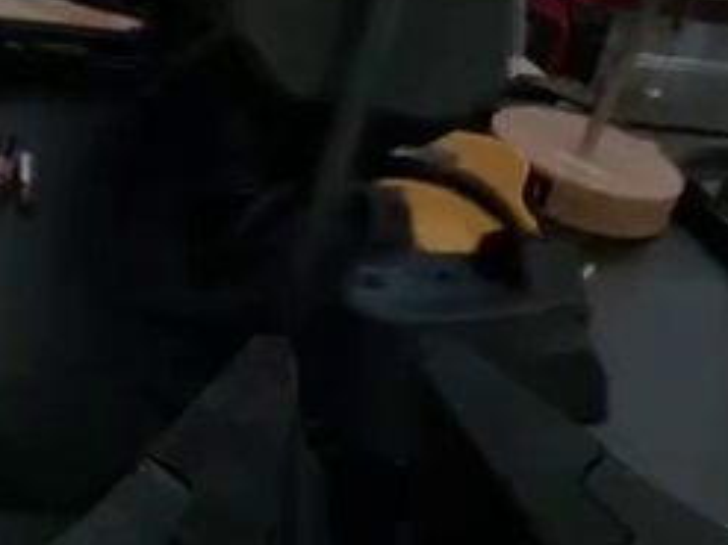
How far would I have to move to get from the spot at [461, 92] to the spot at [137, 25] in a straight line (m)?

0.585 m.

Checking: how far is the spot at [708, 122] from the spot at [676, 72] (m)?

0.219 m.

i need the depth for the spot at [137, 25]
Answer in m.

0.723 m.

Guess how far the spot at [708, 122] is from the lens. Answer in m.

3.709 m.

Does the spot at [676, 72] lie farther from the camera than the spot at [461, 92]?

Yes.

